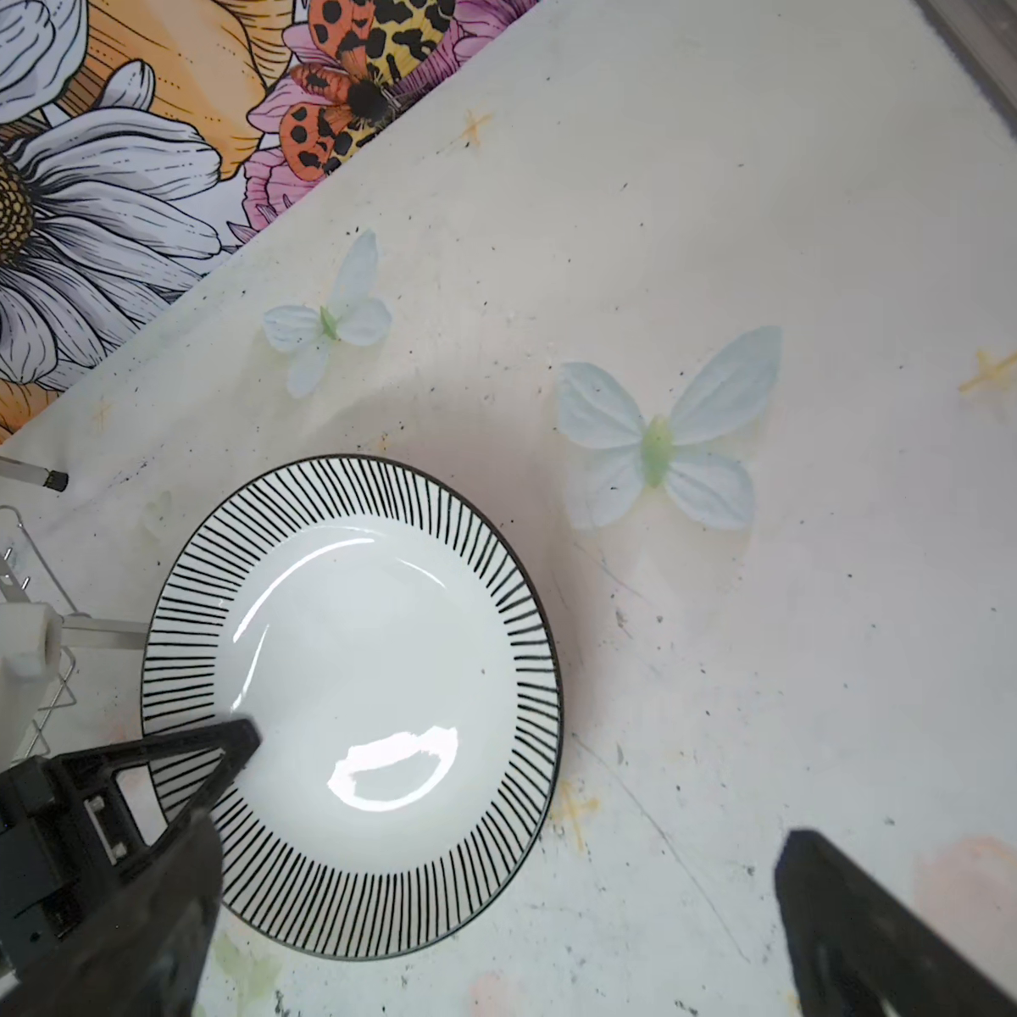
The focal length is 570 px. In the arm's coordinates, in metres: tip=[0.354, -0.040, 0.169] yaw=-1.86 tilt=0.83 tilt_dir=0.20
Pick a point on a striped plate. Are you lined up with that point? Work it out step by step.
Striped plate: pixel (349, 616)
Going straight down, the gripper lands at: (686, 755)
Gap right in the picture ≈ -0.165 m
Gap up in the picture ≈ 0.059 m
Picture right, in the arm's axes = (cos(yaw), sin(yaw)) = (cos(-1.86), sin(-1.86)) = (-0.285, -0.958)
Picture up, in the arm's axes = (-sin(yaw), cos(yaw)) = (0.958, -0.285)
Move = gap right * picture right + gap up * picture up = -0.165 * (-0.285, -0.958) + 0.059 * (0.958, -0.285) = (0.104, 0.141) m
New position = tip + move = (0.354, -0.040) + (0.104, 0.141) = (0.458, 0.101) m
Length of the move = sqrt(0.104^2 + 0.141^2) = 0.175 m
Lined up (within 0.02 m)? 0.175 >= 0.02, so no
